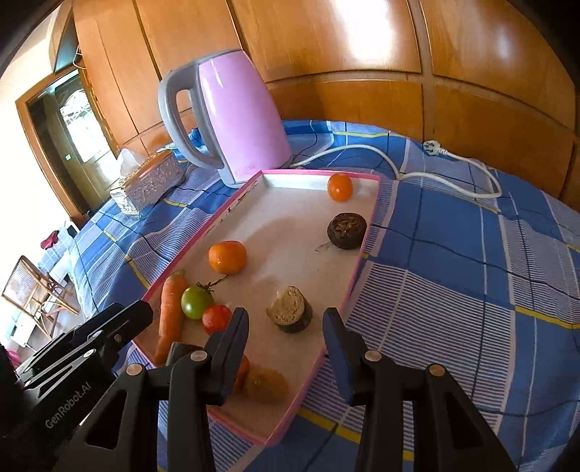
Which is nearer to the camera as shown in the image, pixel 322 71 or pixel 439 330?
pixel 439 330

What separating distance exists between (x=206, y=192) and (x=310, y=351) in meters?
0.363

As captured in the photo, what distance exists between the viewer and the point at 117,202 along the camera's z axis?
1.403 ft

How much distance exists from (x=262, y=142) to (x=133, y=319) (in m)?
0.312

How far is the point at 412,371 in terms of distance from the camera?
0.066 meters

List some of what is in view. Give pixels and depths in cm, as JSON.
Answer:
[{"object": "dark round fruit", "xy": [346, 225], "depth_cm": 21.6}, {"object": "pink-rimmed tray", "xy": [329, 275], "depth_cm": 20.6}, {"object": "red tomato", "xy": [216, 317], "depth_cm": 17.5}]

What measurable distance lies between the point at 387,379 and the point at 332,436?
9.8 cm

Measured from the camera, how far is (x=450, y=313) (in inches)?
5.96

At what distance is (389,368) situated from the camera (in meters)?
0.065

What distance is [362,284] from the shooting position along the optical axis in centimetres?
19.5

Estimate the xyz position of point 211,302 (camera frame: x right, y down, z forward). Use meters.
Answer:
(-0.068, 0.046, 0.195)

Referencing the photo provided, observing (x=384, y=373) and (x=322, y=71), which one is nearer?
(x=384, y=373)

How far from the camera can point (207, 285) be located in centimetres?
23.1

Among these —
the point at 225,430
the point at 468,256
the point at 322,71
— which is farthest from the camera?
the point at 322,71

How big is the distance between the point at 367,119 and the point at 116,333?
511mm

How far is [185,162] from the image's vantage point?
580mm

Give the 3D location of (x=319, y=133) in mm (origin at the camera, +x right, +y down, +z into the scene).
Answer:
(77, -263, 439)

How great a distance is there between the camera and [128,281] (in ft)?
0.856
